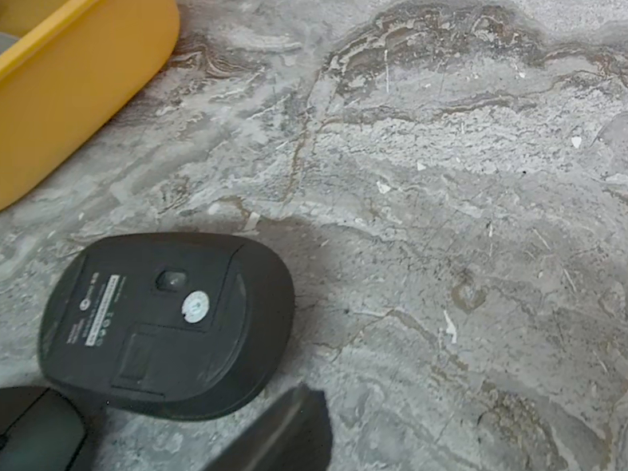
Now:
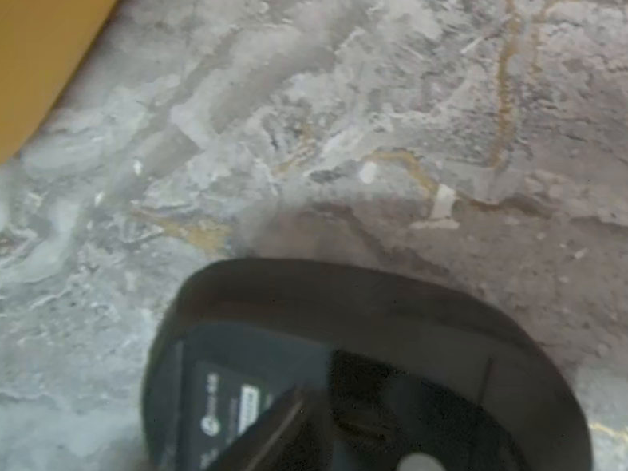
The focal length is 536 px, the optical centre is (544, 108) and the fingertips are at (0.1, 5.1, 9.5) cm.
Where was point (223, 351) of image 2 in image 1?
[106, 262]
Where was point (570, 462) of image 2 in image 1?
[279, 302]
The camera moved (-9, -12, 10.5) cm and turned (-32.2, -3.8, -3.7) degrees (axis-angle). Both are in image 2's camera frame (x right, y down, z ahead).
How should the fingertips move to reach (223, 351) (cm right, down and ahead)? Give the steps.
Same point in image 1: (106, 262)
Lens distortion: small
Without the rotation = (106, 262) rotated by (32.2, 3.8, 3.7) degrees = (158, -74)
Disparity in y = -74 - 351 = -425 px
Pixels from centre = -74 - 108 = -182 px
Depth = (focal length * move down - pixels from centre * move ahead) / disparity = (536 * (-12) - (-182) * 10.5) / (-425) = (-6432 - (-1911)) / (-425) = -4521 / (-425) = 10.6 cm
Right of the camera ~ -6.3 cm
Down from the camera ~ 4.5 cm
From the fingertips = (right, down, depth) - fingertips = (-6.3, 4.5, 10.6) - (0.1, 5.1, 9.5) = (-6.4, -0.6, 1.1) cm
Between the fingers? no
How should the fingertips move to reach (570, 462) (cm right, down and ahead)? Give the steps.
Same point in image 1: (279, 302)
Lens distortion: small
Without the rotation = (279, 302) rotated by (32.2, 3.8, 3.7) degrees = (328, -25)
Disparity in y = -25 - 462 = -487 px
Pixels from centre = -25 - 108 = -133 px
Depth = (focal length * move down - pixels from centre * move ahead) / disparity = (536 * (-12) - (-133) * 10.5) / (-487) = (-6432 - (-1396.5)) / (-487) = -5035.5 / (-487) = 10.3 cm
Right of the camera ~ 0.5 cm
Down from the camera ~ 6.4 cm
From the fingertips = (right, down, depth) - fingertips = (0.5, 6.4, 10.3) - (0.1, 5.1, 9.5) = (0.4, 1.3, 0.8) cm
Between the fingers? maybe
